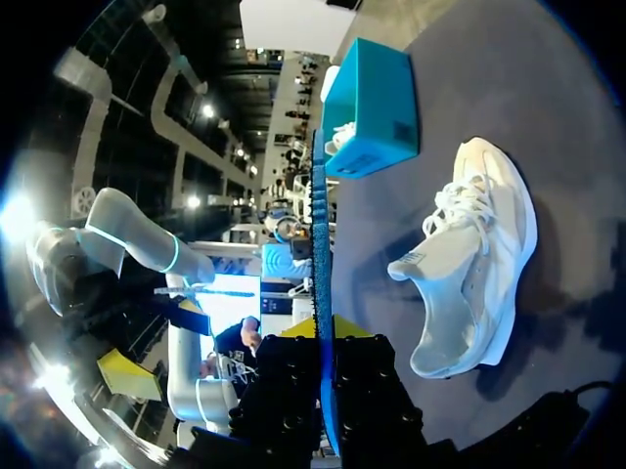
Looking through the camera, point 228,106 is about 6.33 m away.
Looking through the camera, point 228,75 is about 5.14 m away.
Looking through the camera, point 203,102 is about 5.13 m away.
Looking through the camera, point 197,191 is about 6.19 m away.
